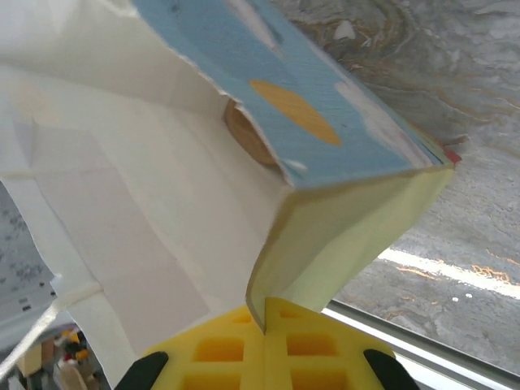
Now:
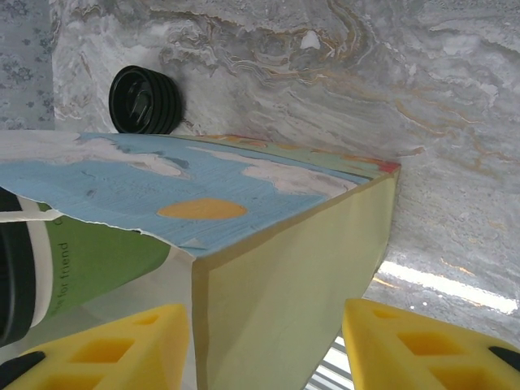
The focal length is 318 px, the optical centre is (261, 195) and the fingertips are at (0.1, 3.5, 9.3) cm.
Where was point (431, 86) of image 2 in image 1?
[476, 72]
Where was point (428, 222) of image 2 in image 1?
[472, 212]
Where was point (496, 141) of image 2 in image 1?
out of view
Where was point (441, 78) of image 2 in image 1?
[487, 63]
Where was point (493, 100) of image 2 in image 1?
out of view
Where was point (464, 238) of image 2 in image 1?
[511, 228]
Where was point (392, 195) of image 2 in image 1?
[442, 186]
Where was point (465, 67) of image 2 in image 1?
[514, 51]
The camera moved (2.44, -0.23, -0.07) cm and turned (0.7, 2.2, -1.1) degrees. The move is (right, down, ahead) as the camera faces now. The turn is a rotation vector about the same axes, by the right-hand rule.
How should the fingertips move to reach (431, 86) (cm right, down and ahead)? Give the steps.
Same point in image 1: (476, 72)
Lens distortion: small
Corrected for the turn = (476, 72) rotated by (-0.7, -2.2, 1.1) degrees = (460, 83)
Parallax in x = 460 - 431 = 29 px
Pixels from centre = 460 - 261 = 199 px
Depth = (focal length · move right - pixels from centre · move ahead) / parallax = (318 · 2.44 - 199 · (-0.07)) / 29 = (775.92 - (-13.93)) / 29 = 789.85 / 29 = 27.2 cm
Right of the camera ≈ 14.8 cm
Down from the camera ≈ -9.4 cm
From the fingertips = (right, down, depth) - fingertips = (14.8, -9.4, 27.2) - (0.1, 3.5, 9.3) = (14.7, -12.9, 17.9) cm
Would closing now pinch that exact spot? no
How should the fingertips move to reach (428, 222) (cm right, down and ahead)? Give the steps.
Same point in image 1: (472, 212)
Lens distortion: small
Corrected for the turn = (472, 212) rotated by (-0.7, -2.2, 1.1) degrees = (455, 219)
Parallax in x = 455 - 428 = 27 px
Pixels from centre = 455 - 261 = 194 px
Depth = (focal length · move right - pixels from centre · move ahead) / parallax = (318 · 2.44 - 194 · (-0.07)) / 27 = (775.92 - (-13.58)) / 27 = 789.5 / 27 = 29.2 cm
Right of the camera ≈ 15.5 cm
Down from the camera ≈ 2.5 cm
From the fingertips = (right, down, depth) - fingertips = (15.5, 2.5, 29.2) - (0.1, 3.5, 9.3) = (15.4, -1.0, 19.9) cm
Would closing now pinch that exact spot? no
